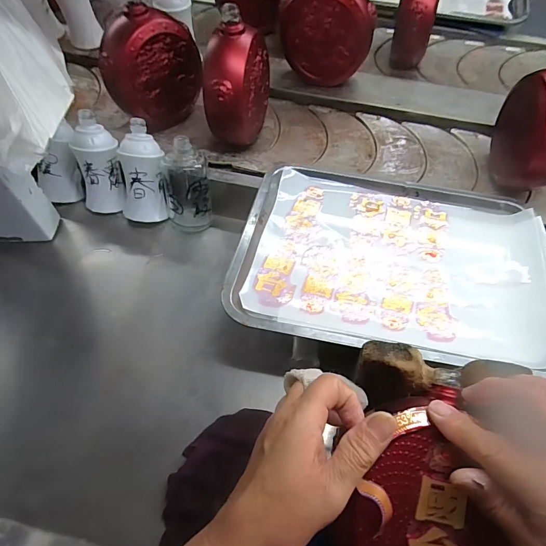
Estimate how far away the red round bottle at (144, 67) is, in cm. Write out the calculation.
Edge pixels: (151, 6), (151, 133)
True span ≈ 17.6 cm
Apparent span = 133 - 6 = 127 px
Focal length ≈ 370 px
Depth = focal length * true span / apparent span = 370 * 17.6 / 127 = 51.3 cm
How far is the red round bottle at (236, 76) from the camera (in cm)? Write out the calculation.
Edge pixels: (235, 4), (235, 148)
True span ≈ 19.5 cm
Apparent span = 148 - 4 = 144 px
Depth = focal length * true span / apparent span = 370 * 19.5 / 144 = 50.1 cm
